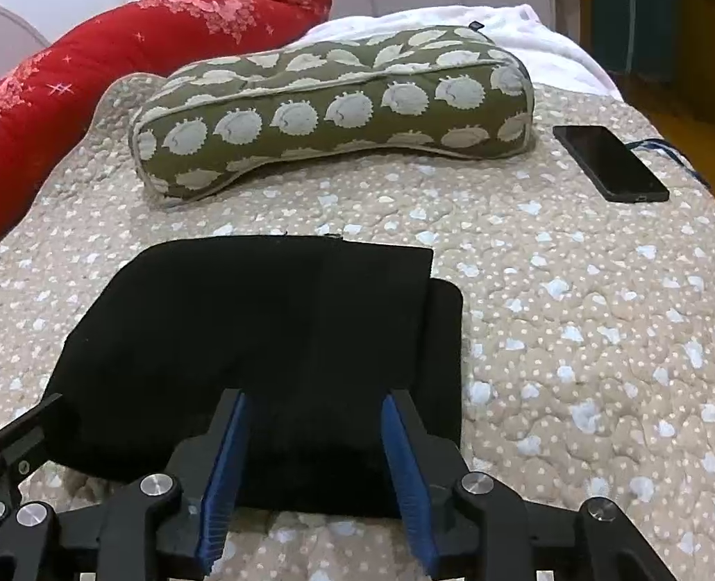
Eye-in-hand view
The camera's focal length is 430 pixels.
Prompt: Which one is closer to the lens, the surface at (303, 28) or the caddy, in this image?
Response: Not in frame

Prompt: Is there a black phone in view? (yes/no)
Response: Yes

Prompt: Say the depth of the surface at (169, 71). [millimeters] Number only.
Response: 600

